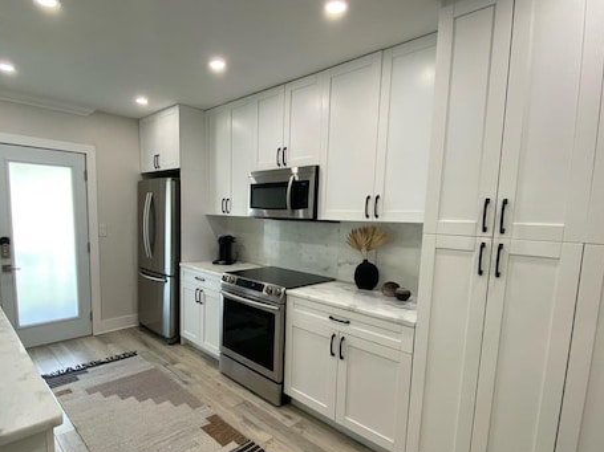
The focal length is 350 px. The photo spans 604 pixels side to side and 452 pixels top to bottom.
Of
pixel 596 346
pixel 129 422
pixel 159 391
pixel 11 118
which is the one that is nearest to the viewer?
pixel 596 346

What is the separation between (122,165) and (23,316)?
1.91 meters

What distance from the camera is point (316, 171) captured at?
2.71 meters

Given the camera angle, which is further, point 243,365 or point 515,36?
point 243,365

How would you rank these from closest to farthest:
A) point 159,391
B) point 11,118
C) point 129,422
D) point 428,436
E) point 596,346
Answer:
point 596,346 < point 428,436 < point 129,422 < point 159,391 < point 11,118

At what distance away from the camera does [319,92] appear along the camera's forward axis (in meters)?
2.73

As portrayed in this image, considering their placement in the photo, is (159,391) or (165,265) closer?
(159,391)

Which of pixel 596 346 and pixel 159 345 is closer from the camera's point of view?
pixel 596 346

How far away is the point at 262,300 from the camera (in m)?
2.64

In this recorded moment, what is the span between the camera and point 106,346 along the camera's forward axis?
3419 millimetres

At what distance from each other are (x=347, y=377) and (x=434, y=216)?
1121mm

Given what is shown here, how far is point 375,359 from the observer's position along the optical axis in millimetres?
2082

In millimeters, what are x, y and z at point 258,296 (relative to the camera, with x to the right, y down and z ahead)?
(-355, 556, 2662)

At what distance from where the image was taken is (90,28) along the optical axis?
2031 millimetres

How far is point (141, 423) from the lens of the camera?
2.21 meters

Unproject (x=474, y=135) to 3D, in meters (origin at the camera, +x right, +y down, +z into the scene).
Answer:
(0.79, -0.41, 1.78)

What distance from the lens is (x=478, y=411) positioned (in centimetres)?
172

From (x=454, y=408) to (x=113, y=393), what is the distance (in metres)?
2.42

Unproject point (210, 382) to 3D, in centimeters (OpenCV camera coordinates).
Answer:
(-80, 136, 286)

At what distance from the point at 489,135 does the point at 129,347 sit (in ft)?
11.7

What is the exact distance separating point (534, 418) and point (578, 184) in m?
1.01

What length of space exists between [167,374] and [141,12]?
2.69 meters

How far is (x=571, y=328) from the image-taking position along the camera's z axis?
5.03 ft
